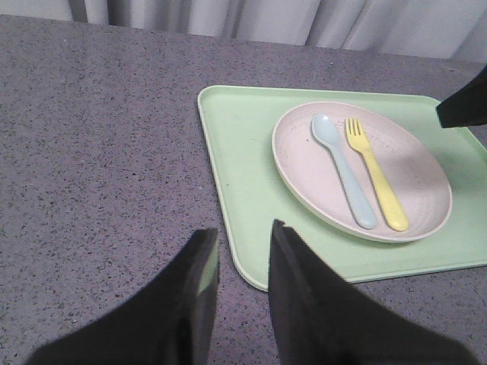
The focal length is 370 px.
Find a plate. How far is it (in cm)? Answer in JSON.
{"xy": [416, 178], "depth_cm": 43.1}
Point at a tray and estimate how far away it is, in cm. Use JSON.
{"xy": [240, 115], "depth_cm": 44.9}
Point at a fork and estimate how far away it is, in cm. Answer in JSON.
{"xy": [394, 214], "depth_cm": 38.3}
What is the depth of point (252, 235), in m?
0.336
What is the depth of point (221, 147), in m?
0.405
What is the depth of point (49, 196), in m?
0.318
